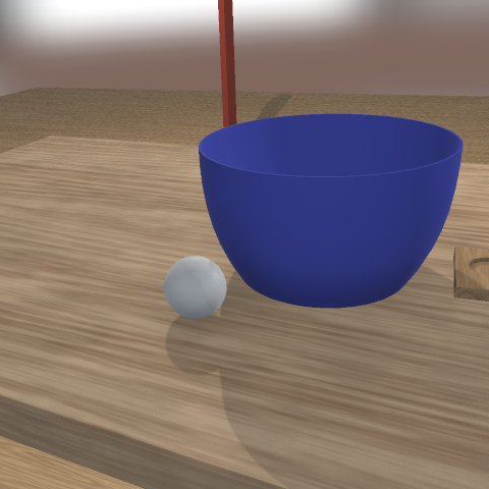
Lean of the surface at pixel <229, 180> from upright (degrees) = 1
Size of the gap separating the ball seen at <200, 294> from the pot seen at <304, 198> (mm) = 15
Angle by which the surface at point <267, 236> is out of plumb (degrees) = 10
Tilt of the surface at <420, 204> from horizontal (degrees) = 86
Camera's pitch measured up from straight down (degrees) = 66
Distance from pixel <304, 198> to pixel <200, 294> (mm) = 85
